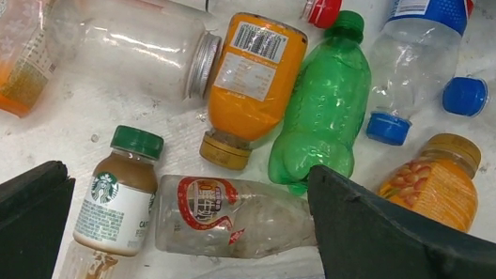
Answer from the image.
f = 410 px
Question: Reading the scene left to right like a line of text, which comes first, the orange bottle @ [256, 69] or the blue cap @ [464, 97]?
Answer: the orange bottle

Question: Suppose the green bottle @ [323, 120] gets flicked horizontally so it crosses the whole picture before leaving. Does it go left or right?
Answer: left

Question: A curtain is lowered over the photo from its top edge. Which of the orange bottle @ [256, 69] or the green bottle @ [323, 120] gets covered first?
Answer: the orange bottle

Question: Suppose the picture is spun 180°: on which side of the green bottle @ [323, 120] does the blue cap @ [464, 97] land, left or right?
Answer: left

